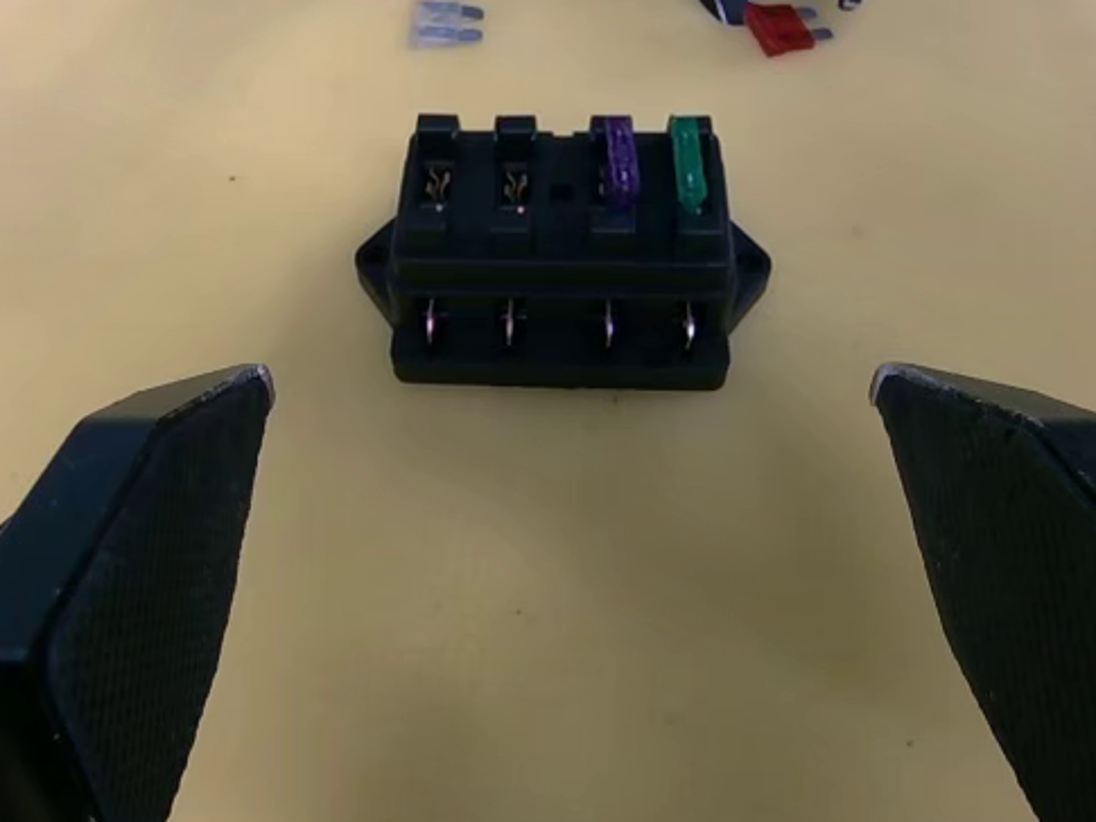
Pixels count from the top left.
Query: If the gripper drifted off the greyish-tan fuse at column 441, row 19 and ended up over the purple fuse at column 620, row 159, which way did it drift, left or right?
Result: right
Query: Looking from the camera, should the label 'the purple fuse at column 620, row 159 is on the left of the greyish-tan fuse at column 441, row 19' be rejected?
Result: yes
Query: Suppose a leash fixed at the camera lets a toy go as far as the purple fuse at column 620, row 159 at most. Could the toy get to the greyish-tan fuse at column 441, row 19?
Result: no
